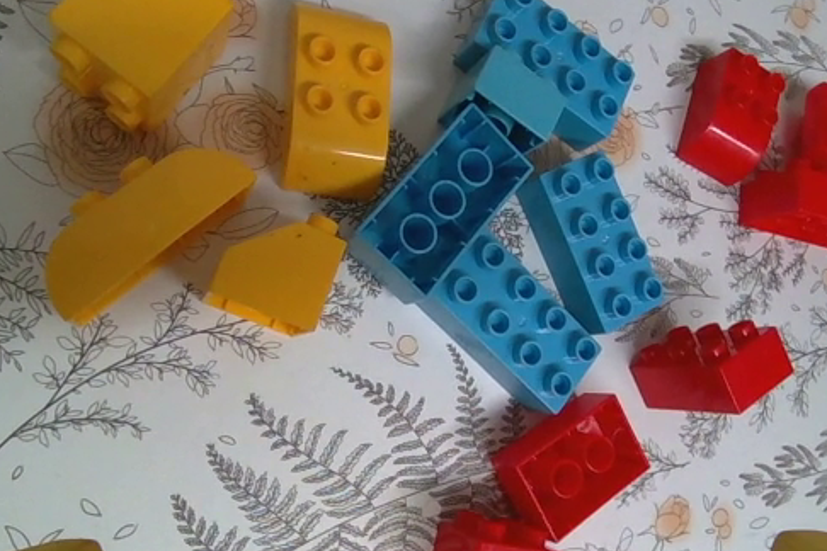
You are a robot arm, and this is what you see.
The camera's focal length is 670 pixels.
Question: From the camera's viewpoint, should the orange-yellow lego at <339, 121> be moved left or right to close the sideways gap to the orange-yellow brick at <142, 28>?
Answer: left

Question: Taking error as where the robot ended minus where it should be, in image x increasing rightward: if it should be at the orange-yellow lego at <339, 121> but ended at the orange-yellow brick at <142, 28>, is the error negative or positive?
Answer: negative

